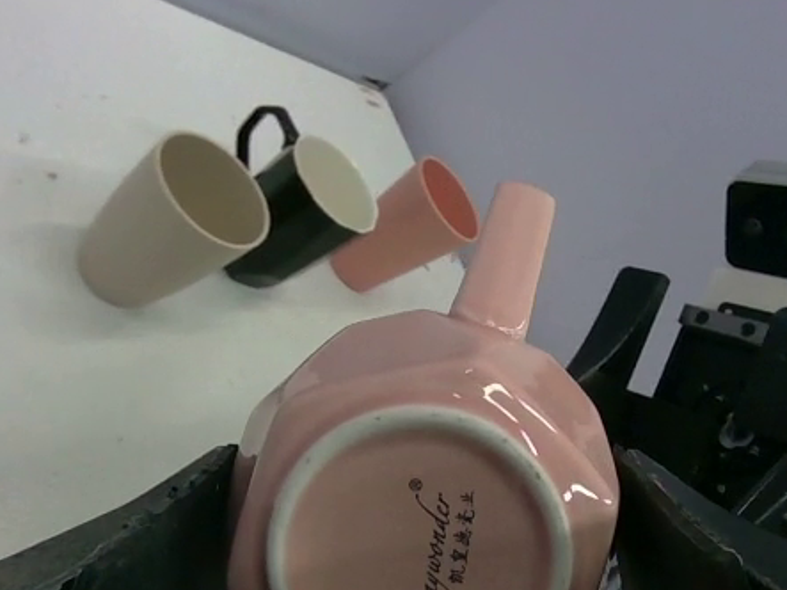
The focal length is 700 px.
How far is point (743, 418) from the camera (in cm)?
26.3
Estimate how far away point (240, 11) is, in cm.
71.5
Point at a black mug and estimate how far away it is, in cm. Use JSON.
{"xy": [311, 226], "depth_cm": 48.9}
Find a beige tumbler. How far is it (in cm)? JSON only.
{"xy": [157, 235], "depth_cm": 38.3}
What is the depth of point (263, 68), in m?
0.702
